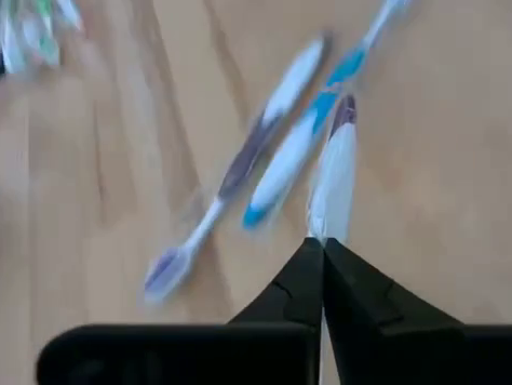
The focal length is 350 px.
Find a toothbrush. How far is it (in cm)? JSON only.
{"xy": [169, 270], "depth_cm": 19.1}
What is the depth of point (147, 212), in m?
0.22
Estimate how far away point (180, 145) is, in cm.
22.7
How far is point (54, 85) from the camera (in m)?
0.30
